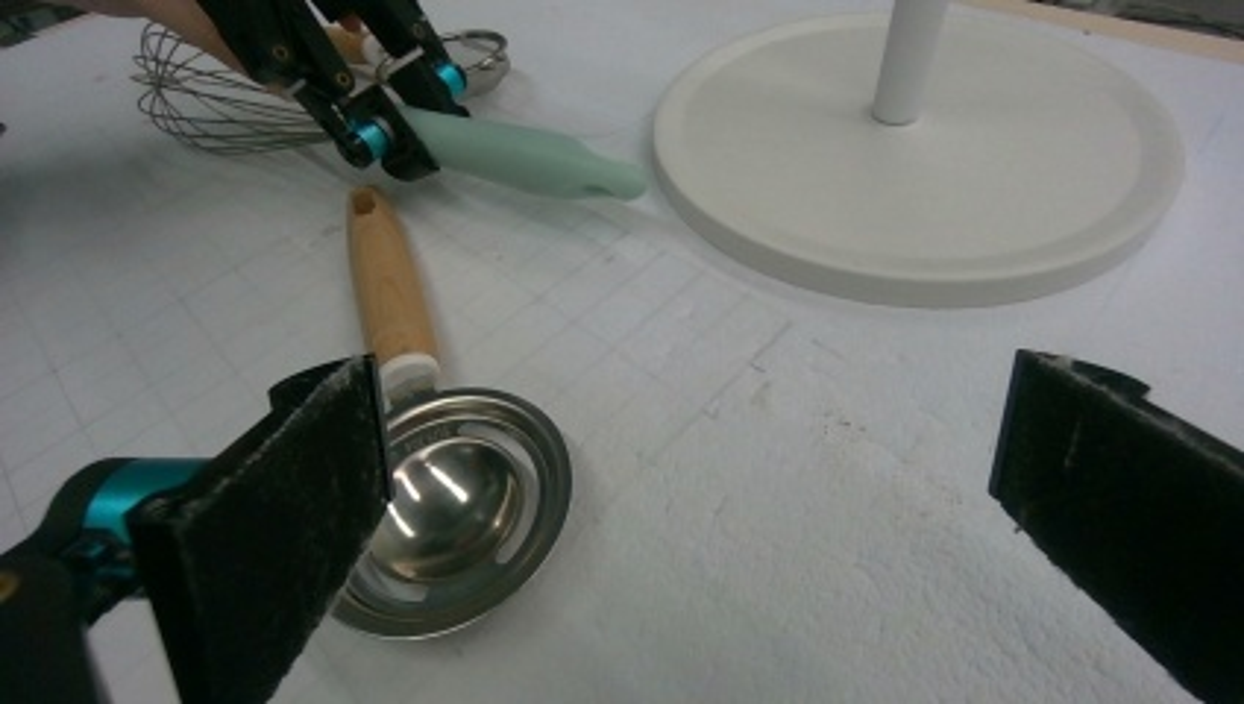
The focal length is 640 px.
The span of the pale green handle located at (532, 159) from edge to edge is 23 millimetres.
The wooden handle located at (394, 315) sits 208 millimetres from the camera.
